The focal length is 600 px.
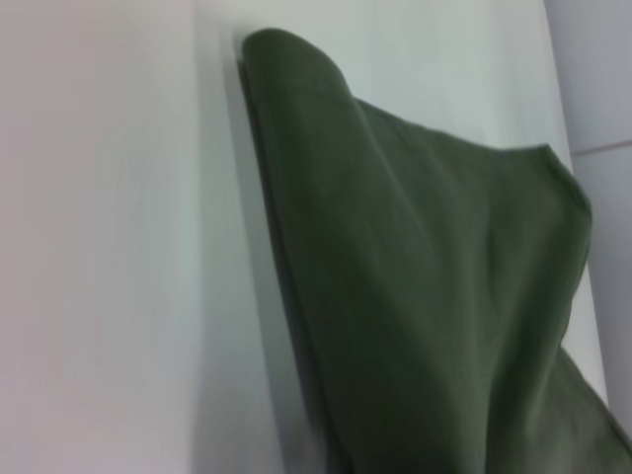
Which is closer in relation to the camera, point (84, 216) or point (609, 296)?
point (84, 216)

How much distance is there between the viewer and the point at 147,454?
0.144 m

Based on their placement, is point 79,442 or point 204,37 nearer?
point 79,442

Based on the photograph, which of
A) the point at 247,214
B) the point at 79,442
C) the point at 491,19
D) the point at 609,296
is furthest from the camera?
the point at 609,296

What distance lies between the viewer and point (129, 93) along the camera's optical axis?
15.8cm

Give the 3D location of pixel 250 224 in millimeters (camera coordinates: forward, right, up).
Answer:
(191, -19, 5)

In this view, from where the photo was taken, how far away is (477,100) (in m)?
0.422

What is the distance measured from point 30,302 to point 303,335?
0.100 meters

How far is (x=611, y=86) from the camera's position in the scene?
0.705m

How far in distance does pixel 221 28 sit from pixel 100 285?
97 millimetres

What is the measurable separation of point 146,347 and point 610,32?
0.726 metres

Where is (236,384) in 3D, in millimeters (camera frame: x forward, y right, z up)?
(174, -21, -41)

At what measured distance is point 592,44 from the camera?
712 millimetres

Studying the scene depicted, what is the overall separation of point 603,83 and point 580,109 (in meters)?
0.037

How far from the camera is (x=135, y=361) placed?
0.146 m

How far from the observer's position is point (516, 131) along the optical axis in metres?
0.510

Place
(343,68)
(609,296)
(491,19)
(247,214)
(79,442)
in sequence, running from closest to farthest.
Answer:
(79,442) → (247,214) → (343,68) → (491,19) → (609,296)

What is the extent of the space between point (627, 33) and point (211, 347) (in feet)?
2.317

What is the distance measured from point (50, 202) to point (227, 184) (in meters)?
0.061

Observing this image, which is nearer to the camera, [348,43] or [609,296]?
[348,43]

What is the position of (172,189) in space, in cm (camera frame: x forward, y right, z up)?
(16.5, -3.7, 1.4)

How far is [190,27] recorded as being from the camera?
181mm

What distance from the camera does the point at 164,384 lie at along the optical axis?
0.498 feet
